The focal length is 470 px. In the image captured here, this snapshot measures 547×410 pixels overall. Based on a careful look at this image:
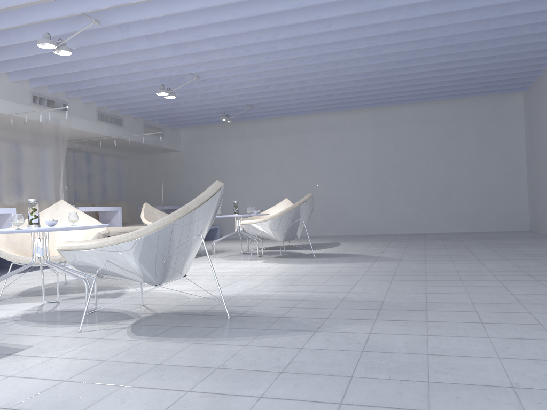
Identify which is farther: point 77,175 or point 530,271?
point 77,175

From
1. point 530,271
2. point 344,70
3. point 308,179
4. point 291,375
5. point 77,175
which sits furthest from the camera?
point 308,179

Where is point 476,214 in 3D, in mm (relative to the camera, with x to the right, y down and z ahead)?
(3810, 175, 8880)

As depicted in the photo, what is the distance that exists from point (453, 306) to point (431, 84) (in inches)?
231

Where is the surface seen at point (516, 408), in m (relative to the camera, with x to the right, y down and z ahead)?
(0.68, 0.57, 1.32)

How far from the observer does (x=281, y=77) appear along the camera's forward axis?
23.0 ft

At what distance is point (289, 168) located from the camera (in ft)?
32.7

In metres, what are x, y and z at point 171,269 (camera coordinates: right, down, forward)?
(-0.55, 0.35, 2.53)

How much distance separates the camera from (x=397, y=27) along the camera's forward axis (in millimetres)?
5145

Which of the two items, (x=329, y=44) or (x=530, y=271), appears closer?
(x=530, y=271)

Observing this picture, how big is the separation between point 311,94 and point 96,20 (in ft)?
13.7

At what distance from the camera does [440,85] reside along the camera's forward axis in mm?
7655

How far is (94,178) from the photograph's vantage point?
27.5ft

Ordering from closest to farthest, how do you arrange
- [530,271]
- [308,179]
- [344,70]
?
[530,271] < [344,70] < [308,179]

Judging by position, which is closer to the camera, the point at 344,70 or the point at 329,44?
the point at 329,44

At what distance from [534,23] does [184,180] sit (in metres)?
7.57

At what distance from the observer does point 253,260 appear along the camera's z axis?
5.57 m

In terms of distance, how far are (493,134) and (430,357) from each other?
8.04 metres

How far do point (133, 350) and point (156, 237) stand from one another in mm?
546

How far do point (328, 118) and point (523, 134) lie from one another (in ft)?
11.9

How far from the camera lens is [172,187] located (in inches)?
426

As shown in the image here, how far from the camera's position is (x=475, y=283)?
3.36m

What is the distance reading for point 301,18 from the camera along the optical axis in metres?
4.75
